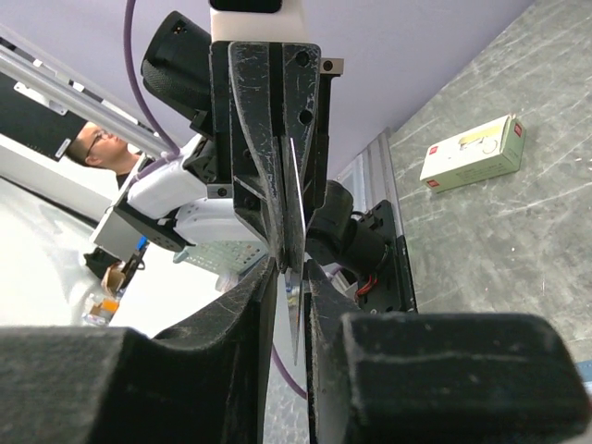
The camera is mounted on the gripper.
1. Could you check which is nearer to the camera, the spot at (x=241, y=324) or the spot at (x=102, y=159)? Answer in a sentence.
Of the spot at (x=241, y=324) and the spot at (x=102, y=159), the camera is closer to the spot at (x=241, y=324).
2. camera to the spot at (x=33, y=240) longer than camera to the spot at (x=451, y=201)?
yes
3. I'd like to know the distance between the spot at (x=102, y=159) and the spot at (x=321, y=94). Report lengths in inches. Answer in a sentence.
distance from the spot at (x=102, y=159) to the spot at (x=321, y=94) is roughly 59.1 inches
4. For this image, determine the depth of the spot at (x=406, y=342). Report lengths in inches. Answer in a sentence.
The photo places the spot at (x=406, y=342) at a depth of 1.3 inches.
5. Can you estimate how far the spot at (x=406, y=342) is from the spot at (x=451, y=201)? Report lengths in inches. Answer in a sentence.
The spot at (x=451, y=201) and the spot at (x=406, y=342) are 17.5 inches apart.
